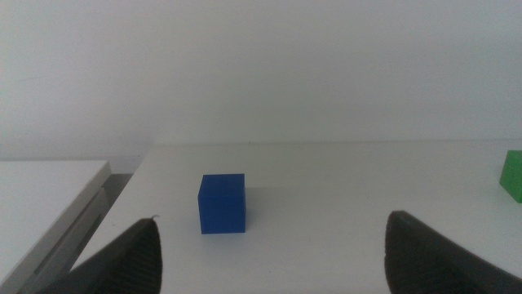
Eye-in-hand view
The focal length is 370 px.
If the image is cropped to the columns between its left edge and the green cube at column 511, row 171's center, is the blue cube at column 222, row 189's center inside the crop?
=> yes
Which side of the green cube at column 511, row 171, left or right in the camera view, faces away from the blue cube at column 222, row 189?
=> right
